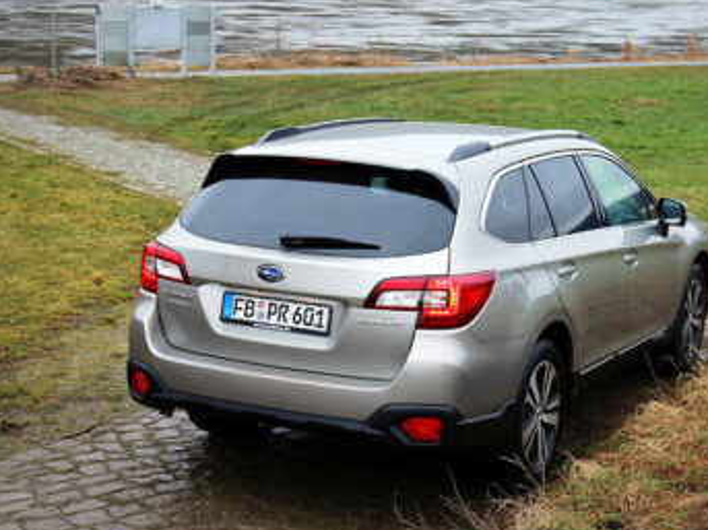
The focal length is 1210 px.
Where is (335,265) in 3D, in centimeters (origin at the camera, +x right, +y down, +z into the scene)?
(-8, 0, 520)

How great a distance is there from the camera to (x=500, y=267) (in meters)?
5.37

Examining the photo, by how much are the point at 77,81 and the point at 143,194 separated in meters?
14.1

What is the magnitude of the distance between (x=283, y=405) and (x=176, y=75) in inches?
1049

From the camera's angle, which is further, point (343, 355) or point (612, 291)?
point (612, 291)

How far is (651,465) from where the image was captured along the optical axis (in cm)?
567

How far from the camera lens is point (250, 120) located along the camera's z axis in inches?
892

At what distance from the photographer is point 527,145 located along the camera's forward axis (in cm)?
634

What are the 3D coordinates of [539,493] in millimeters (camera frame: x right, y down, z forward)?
(851, 1049, 5515)

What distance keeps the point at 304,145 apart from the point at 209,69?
26462 mm

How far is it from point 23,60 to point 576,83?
53.0 feet

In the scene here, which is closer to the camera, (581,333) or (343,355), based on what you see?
(343,355)

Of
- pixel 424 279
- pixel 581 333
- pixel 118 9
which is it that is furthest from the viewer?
pixel 118 9

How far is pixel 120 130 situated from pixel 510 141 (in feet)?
51.7

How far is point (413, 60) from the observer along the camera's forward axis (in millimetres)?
37615

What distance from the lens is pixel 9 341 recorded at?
329 inches

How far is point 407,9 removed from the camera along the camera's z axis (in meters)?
68.8

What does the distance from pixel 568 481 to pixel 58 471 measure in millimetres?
2493

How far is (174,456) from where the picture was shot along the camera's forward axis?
20.7ft

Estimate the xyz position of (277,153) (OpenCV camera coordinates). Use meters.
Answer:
(-0.36, -0.53, 5.72)

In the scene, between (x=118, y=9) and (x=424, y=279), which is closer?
(x=424, y=279)

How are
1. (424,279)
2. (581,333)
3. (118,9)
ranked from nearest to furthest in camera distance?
(424,279)
(581,333)
(118,9)

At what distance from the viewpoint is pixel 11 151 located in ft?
56.9
